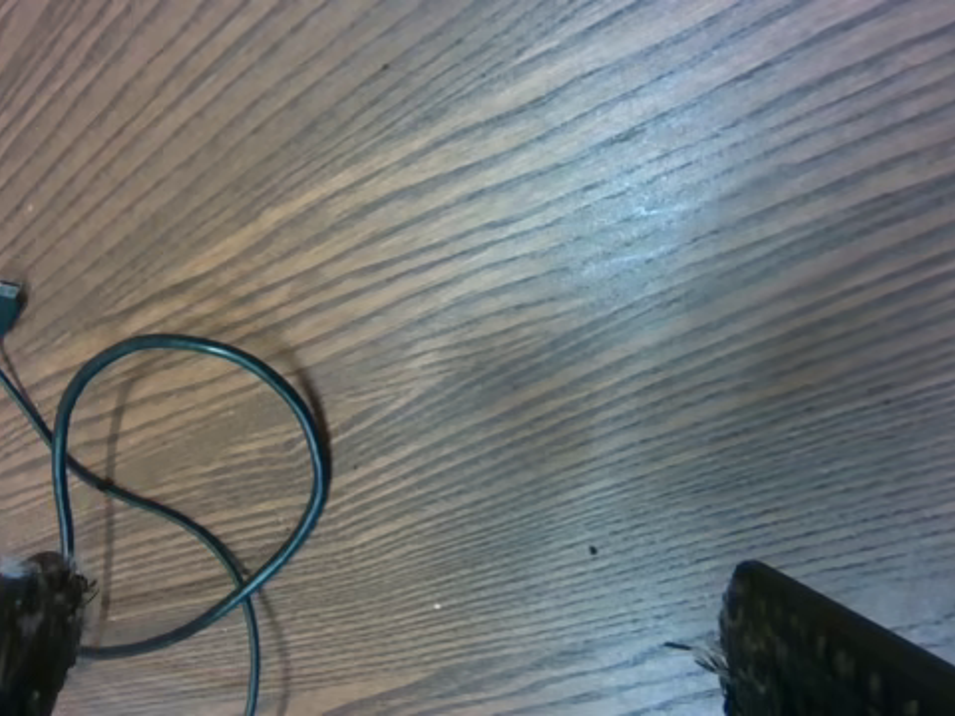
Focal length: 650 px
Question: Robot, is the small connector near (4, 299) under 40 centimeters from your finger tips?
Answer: yes

